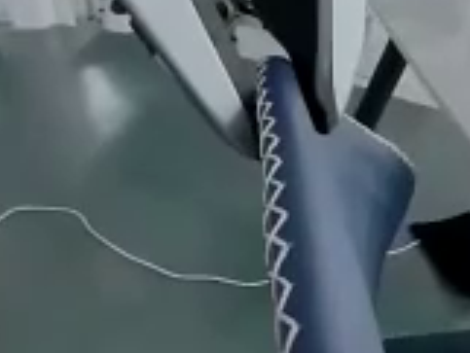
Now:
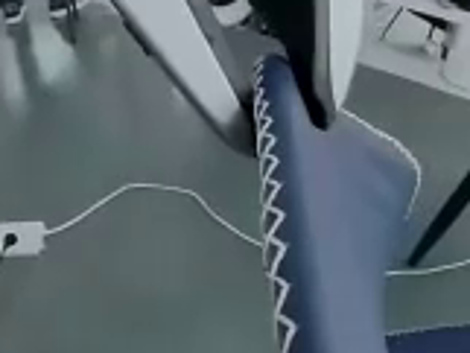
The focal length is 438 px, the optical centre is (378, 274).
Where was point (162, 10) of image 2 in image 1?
moved
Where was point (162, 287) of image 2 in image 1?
[43, 313]
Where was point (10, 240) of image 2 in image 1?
out of view
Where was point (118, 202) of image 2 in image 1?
[5, 228]
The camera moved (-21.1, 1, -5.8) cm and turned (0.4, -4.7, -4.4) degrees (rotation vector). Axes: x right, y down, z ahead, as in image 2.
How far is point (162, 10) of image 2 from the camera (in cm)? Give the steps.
Match in image 1: it moved, so can't triangulate
Depth by eye ≈ 13.8 cm
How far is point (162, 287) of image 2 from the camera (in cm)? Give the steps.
Match in image 1: (43, 313)
Lens distortion: too large to triangulate
Depth by eye ≈ 109.1 cm
